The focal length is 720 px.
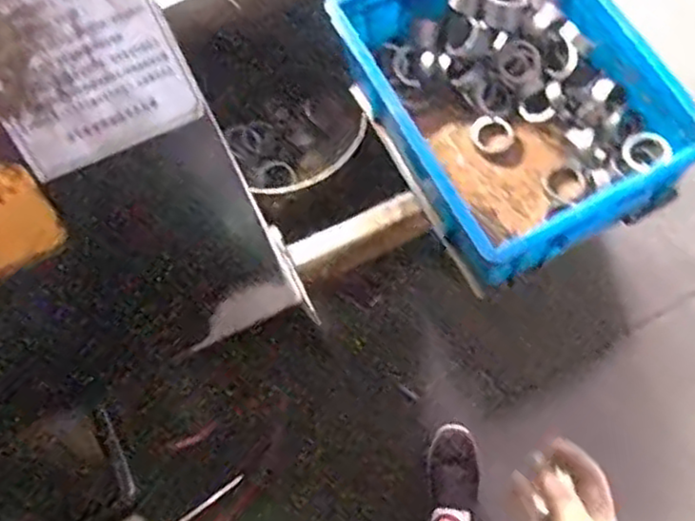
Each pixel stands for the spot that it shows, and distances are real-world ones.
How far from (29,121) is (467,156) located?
1.676 ft

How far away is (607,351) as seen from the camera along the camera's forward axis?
1.529m

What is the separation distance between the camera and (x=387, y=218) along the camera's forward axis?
788mm

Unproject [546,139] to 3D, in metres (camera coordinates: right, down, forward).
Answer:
(0.222, -0.135, 0.773)

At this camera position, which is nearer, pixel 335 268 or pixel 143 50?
pixel 143 50

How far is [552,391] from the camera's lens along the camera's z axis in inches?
61.16

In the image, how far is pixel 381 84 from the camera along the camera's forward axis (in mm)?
714

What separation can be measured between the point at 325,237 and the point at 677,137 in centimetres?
37.7

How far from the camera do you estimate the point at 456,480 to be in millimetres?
1331

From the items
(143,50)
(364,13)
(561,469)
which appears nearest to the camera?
(143,50)

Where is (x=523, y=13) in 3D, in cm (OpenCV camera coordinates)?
(19.1, -26.5, 74.7)

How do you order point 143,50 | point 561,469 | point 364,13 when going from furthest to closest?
point 364,13 → point 561,469 → point 143,50

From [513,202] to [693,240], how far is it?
900mm

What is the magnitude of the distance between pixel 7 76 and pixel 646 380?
1426mm

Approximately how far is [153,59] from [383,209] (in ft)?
1.469

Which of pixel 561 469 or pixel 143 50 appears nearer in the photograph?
pixel 143 50

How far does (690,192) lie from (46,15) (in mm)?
1447

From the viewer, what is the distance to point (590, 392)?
1532 mm

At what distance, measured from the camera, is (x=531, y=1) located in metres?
0.747

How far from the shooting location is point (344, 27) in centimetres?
73.5

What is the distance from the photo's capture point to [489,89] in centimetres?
79.0

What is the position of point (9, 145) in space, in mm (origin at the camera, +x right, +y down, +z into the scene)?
(-166, -58, 376)

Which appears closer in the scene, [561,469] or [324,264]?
[561,469]
